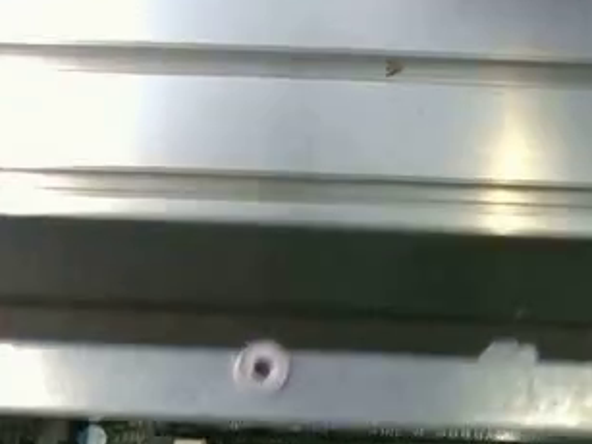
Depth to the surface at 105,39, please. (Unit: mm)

244mm

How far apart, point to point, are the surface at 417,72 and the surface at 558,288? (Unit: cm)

19.4cm

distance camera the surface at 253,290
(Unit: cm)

7.0cm

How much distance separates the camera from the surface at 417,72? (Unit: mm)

259mm

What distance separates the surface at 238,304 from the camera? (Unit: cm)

7.0cm

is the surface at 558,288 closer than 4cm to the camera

No

